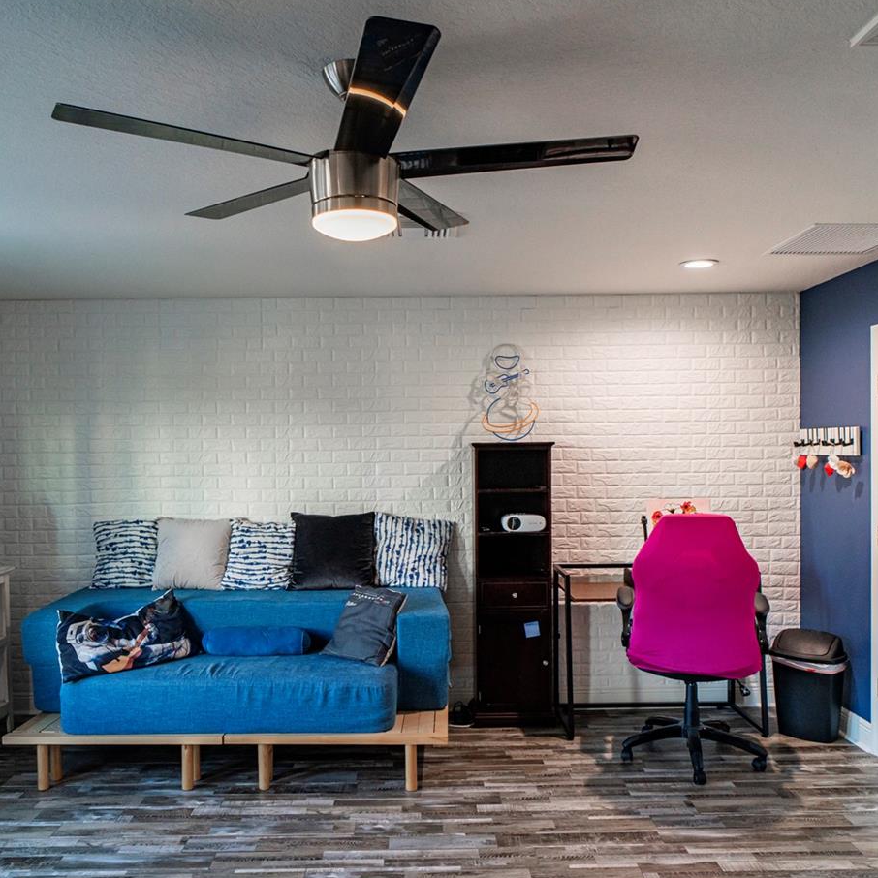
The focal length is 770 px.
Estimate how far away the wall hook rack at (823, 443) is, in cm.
424.6
